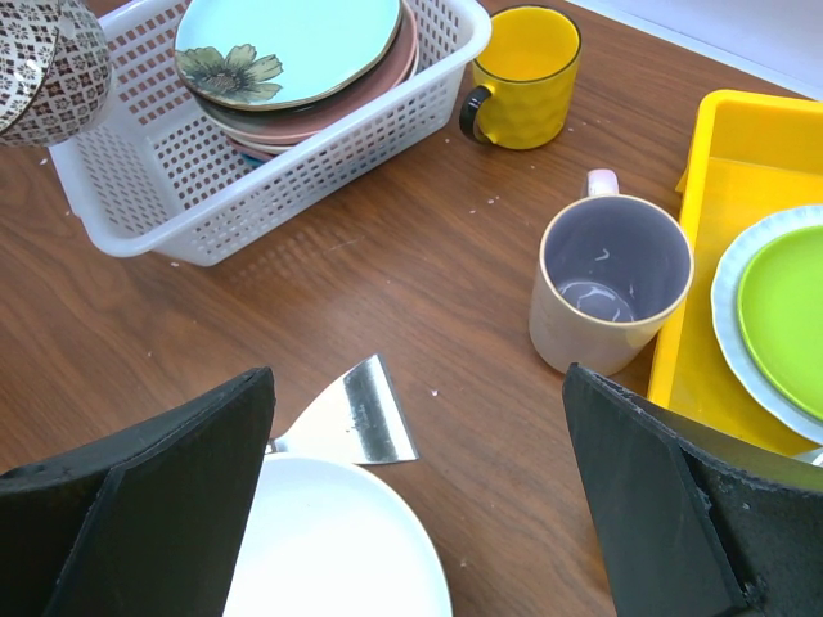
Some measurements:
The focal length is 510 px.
How far must I push the gripper forward so the fingertips line up with the yellow tray at [755, 157]? Use millimetres.
Answer: around 287 millimetres
How far must I push the gripper forward so the fingertips line up with the purple-lined cream mug at [615, 262]? Use millimetres.
Answer: around 170 millimetres
How far must I push the gripper forward so the fingertips line up with the small patterned bowl at [55, 64]? Use millimetres.
Answer: around 182 millimetres
How far must I push the gripper forward so the fingertips line up with the lime-green plate at [781, 282]? Use millimetres.
Answer: around 164 millimetres
How should I move, left or right, to get my gripper in line with the lime-green plate at [781, 282]?
Answer: right
From the wrist camera view, is the yellow tray at [755, 157] on the gripper's left side?
Answer: no
How far apart sideways are the gripper tips and the small patterned bowl at [55, 64], and in what direction? Use millimetres.
Answer: left by 188 millimetres
How far do I shift left or right to line up with the purple-lined cream mug at [615, 262]? Use millimetres.
Answer: right by 135 millimetres
